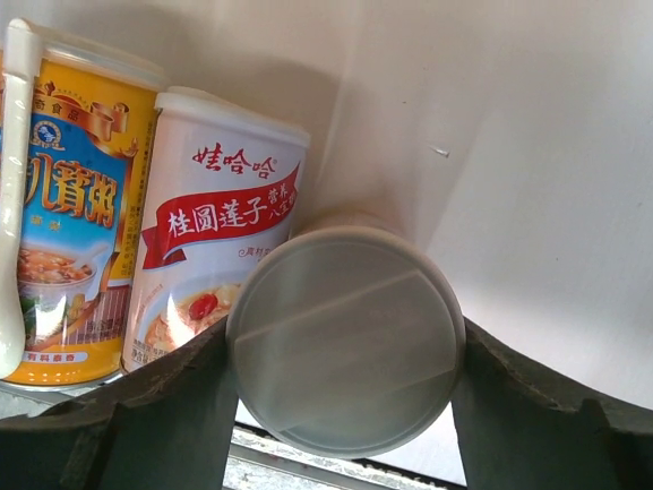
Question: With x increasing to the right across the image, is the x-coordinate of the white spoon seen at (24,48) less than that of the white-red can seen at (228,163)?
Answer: yes

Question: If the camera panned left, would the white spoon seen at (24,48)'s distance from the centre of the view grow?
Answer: no

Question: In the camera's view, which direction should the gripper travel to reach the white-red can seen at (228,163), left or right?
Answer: left

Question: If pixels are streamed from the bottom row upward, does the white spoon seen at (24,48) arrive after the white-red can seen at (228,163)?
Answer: yes

